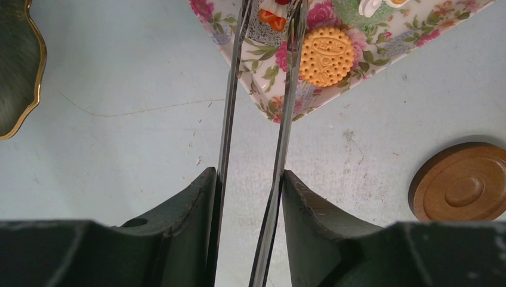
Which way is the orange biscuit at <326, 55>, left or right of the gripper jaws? right
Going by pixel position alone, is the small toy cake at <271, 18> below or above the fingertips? above
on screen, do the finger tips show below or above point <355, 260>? above
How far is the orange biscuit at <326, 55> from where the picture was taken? 21.1 centimeters
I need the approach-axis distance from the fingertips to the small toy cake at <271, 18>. 9.0 centimeters
